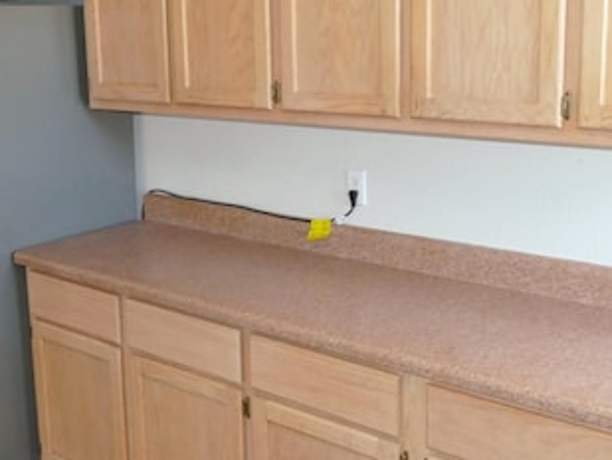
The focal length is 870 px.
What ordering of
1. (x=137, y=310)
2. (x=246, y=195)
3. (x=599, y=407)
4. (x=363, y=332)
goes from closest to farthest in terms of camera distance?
(x=599, y=407)
(x=363, y=332)
(x=137, y=310)
(x=246, y=195)

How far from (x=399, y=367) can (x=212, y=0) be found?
1.15 m

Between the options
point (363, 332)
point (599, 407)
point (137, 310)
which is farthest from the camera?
point (137, 310)

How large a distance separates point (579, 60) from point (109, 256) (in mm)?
1535

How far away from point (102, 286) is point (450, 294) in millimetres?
999

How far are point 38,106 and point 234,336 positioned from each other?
1.11 meters

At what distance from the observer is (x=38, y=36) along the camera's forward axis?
2753 millimetres

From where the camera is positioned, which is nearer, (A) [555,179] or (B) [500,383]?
(B) [500,383]

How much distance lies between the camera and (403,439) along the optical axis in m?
1.98

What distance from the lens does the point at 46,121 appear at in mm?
2824

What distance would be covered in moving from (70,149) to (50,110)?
157 mm

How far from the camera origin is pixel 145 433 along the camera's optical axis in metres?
2.54

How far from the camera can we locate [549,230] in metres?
2.29

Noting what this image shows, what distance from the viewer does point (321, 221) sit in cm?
270

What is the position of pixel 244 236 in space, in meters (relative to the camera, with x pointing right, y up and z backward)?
(-0.21, -0.02, -2.90)

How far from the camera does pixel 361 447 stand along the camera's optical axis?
205cm

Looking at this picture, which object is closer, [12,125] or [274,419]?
[274,419]

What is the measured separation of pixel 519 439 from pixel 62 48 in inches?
75.3

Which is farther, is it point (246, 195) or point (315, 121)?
point (246, 195)

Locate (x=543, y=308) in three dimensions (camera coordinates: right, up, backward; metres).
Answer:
(0.58, -0.19, -2.21)

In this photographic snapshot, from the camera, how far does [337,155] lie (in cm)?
266

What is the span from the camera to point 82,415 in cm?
272

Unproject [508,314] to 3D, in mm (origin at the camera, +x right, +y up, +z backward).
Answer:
(488, -203, -2169)
